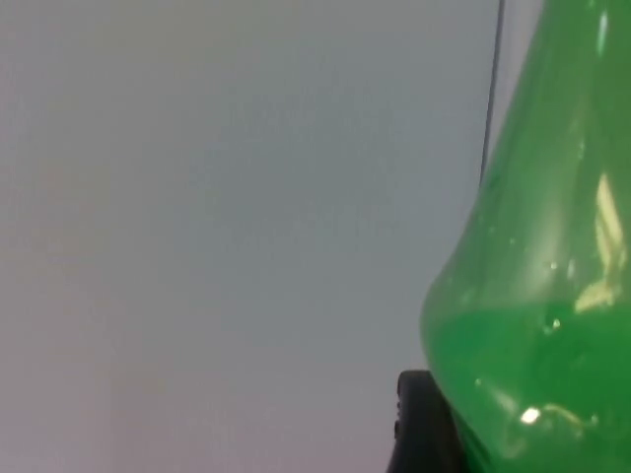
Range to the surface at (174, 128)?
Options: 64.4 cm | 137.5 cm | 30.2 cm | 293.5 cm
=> 30.2 cm
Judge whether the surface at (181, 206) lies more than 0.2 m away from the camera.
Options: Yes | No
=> Yes
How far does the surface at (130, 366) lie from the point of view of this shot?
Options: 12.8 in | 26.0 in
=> 12.8 in
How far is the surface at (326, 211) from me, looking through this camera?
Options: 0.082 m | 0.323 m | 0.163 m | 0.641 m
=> 0.323 m
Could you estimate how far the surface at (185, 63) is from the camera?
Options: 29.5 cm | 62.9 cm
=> 29.5 cm
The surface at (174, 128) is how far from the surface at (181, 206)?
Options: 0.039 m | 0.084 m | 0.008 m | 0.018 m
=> 0.039 m
